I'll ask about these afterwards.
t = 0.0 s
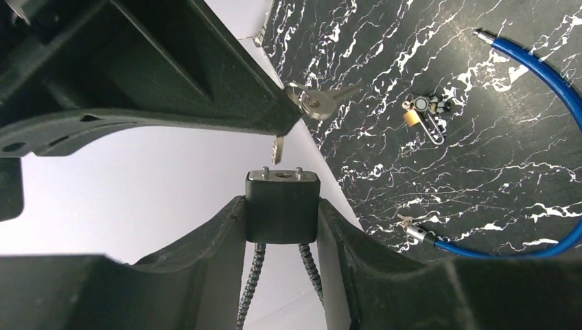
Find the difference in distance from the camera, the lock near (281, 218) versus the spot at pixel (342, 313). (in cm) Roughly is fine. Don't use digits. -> Six centimetres
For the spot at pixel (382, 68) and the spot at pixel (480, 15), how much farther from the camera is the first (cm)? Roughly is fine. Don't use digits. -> Seventeen centimetres
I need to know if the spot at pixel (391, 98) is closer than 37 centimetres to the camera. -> No
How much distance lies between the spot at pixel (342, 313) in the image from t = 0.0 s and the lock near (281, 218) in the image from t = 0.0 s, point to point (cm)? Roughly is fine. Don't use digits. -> Six centimetres
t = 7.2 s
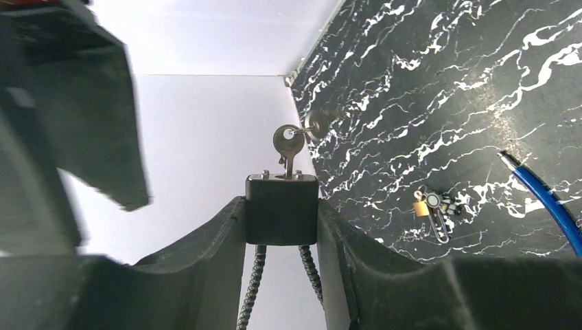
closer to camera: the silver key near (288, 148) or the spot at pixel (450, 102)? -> The silver key near (288, 148)
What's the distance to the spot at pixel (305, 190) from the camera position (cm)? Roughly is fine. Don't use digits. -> Thirteen centimetres
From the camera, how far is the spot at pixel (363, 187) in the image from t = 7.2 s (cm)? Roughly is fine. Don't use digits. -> Seventy centimetres
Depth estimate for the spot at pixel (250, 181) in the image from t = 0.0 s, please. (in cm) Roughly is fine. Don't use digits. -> Thirteen centimetres
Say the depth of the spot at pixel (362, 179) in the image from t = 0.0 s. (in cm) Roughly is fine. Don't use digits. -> Seventy-five centimetres
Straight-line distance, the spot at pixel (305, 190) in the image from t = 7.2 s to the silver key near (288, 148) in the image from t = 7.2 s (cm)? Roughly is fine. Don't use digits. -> Two centimetres
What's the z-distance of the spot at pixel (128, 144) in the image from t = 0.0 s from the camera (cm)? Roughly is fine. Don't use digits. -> Seventy-five centimetres
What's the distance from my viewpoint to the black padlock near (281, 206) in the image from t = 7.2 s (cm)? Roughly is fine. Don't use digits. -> Thirteen centimetres
